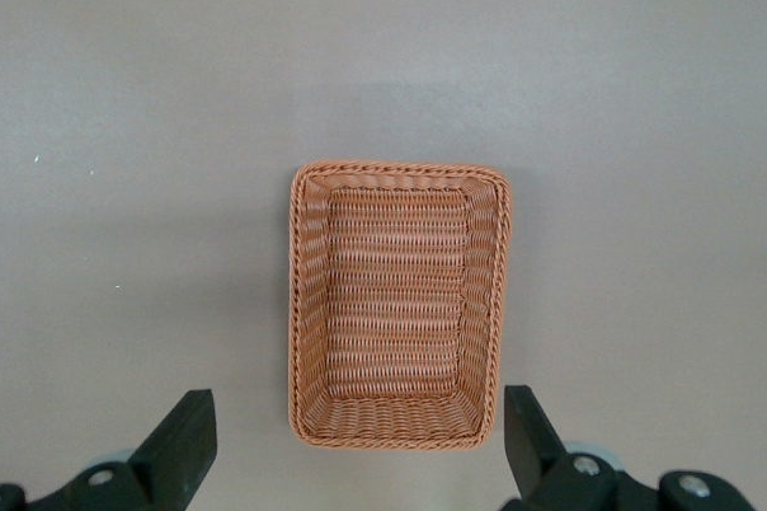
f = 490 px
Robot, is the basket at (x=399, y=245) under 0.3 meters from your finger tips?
no
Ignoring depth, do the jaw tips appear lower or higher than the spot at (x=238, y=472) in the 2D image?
higher
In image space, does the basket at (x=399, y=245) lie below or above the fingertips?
above
